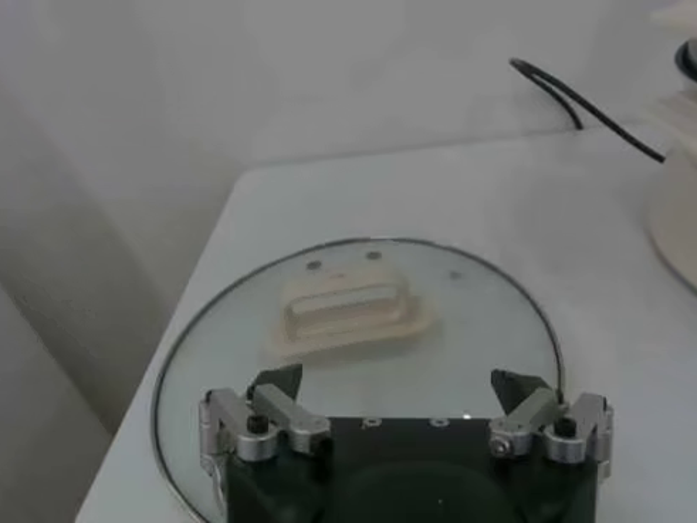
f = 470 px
Input: Give me the depth of point x=78, y=356.
[1] 85.9 cm
[2] 153.5 cm
Output: [1]
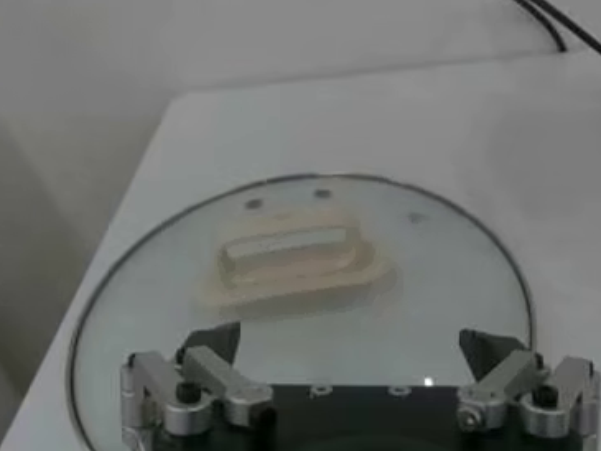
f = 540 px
Input: Give me the depth of point x=384, y=369.
[1] 124.6 cm
[2] 61.1 cm
[3] 253.9 cm
[4] 30.0 cm
Output: [4]
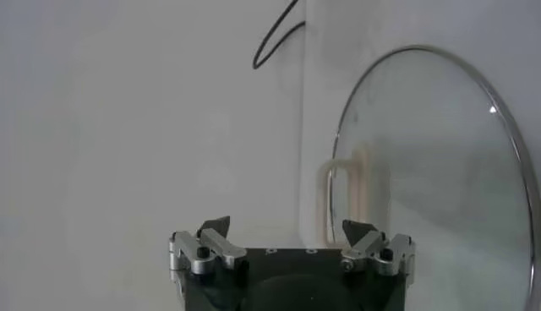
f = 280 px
Input: Give me the depth of point x=36, y=210.
[1] 28.9 cm
[2] 55.9 cm
Output: [2]
